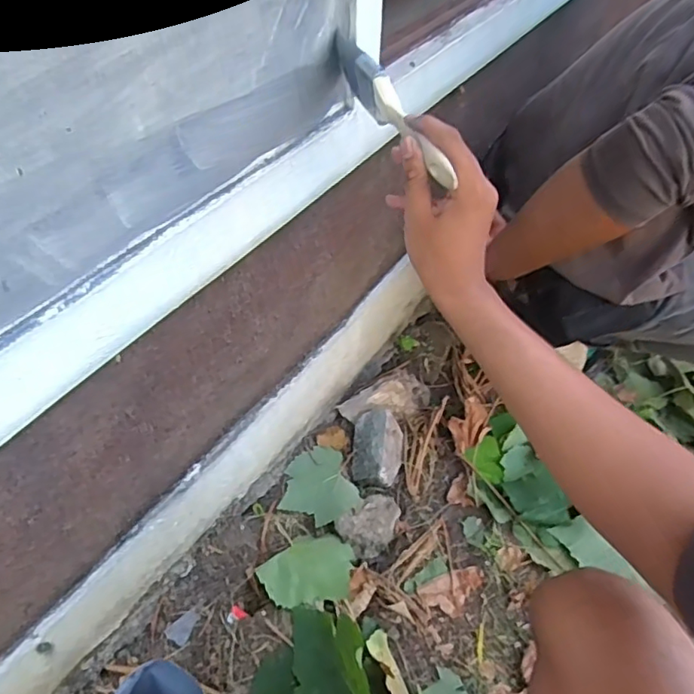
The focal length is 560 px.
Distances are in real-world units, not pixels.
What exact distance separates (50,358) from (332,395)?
1.980ft

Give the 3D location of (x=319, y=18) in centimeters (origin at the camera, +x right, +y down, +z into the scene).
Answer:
(-2.6, -30.7, 52.6)

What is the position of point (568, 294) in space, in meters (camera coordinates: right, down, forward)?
(0.326, -0.078, 0.829)

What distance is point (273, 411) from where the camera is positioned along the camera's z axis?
83.3 cm

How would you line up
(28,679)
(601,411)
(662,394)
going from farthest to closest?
1. (662,394)
2. (28,679)
3. (601,411)

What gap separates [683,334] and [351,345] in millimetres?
532

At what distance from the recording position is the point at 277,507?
92.3 cm

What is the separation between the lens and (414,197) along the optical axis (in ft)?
1.506

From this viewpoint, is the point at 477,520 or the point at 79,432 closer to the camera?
the point at 79,432

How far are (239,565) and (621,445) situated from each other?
0.627 meters

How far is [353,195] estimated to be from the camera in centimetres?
73.6

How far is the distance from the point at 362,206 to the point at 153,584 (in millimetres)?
606

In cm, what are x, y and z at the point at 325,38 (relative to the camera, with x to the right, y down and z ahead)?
(-2.0, -29.8, 54.5)

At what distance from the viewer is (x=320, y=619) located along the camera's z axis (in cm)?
82.5

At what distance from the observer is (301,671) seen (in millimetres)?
785

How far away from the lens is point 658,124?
1.761 feet

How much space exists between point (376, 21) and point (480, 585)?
80.7cm

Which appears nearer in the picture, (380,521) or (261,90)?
(261,90)

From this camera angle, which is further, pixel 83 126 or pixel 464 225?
pixel 464 225

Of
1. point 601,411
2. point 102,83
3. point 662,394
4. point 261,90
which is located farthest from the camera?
point 662,394

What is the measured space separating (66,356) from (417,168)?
0.321 metres

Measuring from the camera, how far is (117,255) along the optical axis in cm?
46.5

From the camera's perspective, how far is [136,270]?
0.470 meters
